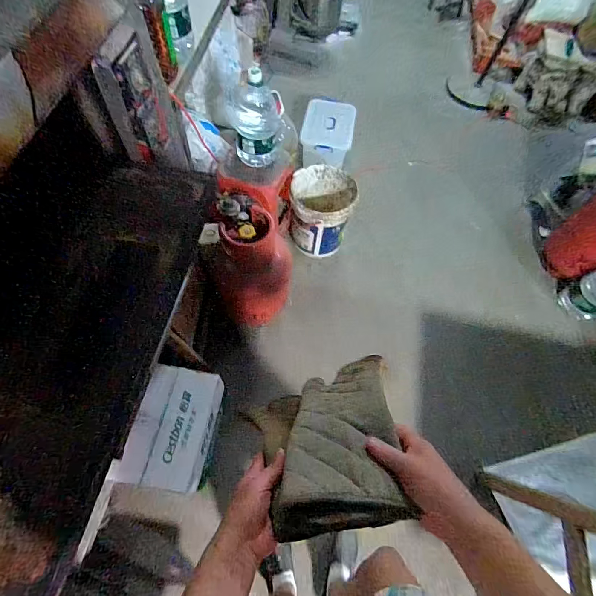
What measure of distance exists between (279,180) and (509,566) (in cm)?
145.2

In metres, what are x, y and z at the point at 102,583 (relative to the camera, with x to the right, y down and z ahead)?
(-0.636, 0.928, 1.117)

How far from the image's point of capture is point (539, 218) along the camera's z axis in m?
2.080

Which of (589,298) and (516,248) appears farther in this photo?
(516,248)

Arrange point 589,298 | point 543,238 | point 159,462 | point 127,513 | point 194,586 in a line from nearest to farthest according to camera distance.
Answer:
point 194,586 → point 159,462 → point 127,513 → point 589,298 → point 543,238

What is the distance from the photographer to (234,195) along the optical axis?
63.52 inches

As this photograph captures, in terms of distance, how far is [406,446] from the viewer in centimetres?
45.3

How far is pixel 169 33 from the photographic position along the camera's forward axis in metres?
1.156

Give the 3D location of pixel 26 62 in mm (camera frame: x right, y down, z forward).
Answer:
(-446, -388, 565)

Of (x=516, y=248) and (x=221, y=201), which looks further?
(x=516, y=248)

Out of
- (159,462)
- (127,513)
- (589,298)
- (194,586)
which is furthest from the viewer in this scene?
(589,298)

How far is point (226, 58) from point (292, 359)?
1764 mm

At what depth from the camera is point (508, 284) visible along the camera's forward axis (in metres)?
2.076

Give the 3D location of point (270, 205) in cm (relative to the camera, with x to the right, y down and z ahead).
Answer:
(-12.6, -41.6, 154.9)

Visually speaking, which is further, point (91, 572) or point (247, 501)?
point (91, 572)

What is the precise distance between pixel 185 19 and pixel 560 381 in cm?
213.3

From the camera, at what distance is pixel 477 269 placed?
2173mm

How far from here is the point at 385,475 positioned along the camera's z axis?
419 mm

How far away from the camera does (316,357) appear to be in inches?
64.61

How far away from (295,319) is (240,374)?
14.69 inches

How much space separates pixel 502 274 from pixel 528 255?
17.0 cm

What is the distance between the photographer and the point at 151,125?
1026mm

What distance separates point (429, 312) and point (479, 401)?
54.0 centimetres
